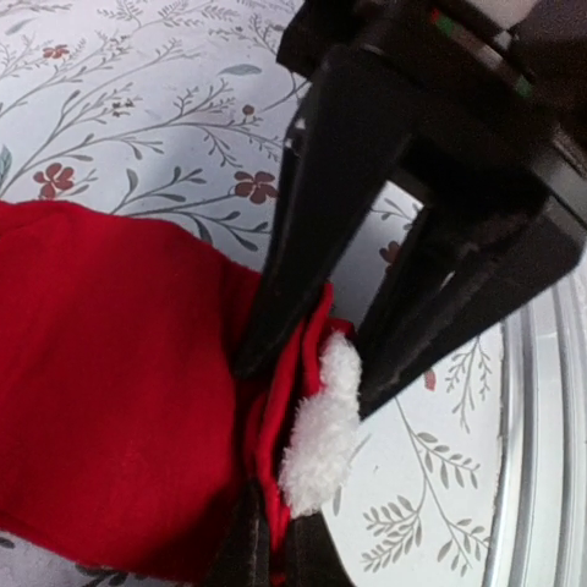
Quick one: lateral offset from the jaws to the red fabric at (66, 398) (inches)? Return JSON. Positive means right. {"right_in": -1.9}
